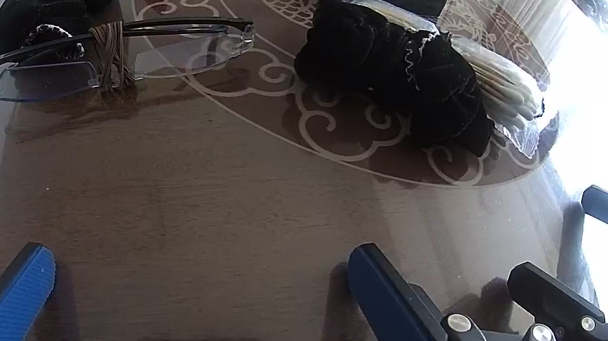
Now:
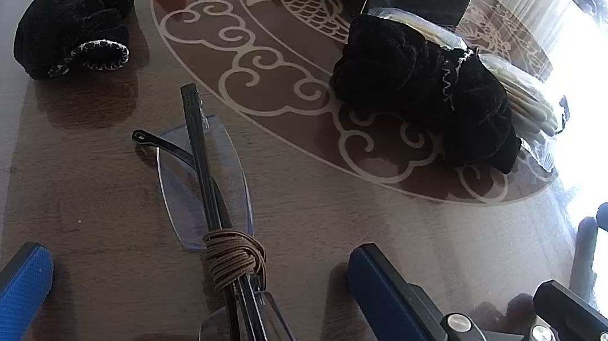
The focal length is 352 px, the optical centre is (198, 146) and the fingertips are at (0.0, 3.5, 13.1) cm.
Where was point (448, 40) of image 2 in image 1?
[418, 24]
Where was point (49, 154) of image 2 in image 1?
[38, 140]
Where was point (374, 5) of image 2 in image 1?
out of view
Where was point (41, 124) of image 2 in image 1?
[31, 110]
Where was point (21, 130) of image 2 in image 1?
[13, 115]
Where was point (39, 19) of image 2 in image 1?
[10, 7]
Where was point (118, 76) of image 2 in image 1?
[94, 62]
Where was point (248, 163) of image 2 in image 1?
[208, 139]
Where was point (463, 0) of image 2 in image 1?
out of view
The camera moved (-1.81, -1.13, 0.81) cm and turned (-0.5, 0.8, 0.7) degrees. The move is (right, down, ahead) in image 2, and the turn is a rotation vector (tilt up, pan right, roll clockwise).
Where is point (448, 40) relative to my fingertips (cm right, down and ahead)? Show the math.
Match in image 1: (418, 24)
Lens distortion: too large to triangulate
Depth by eye ≈ 14.9 cm
Right of the camera ≈ 13.6 cm
Down from the camera ≈ -5.8 cm
From the fingertips = (right, down, depth) − fingertips = (13.6, -5.8, 14.9) − (0.0, 3.5, 13.1) = (13.6, -9.3, 1.8) cm
Between the fingers? no
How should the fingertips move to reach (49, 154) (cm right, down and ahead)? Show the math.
Match in image 1: (38, 140)
Lens distortion: too large to triangulate
Depth by eye ≈ 14.1 cm
Right of the camera ≈ -6.4 cm
Down from the camera ≈ 0.3 cm
From the fingertips = (right, down, depth) − fingertips = (-6.4, 0.3, 14.1) − (0.0, 3.5, 13.1) = (-6.4, -3.2, 1.0) cm
Between the fingers? no
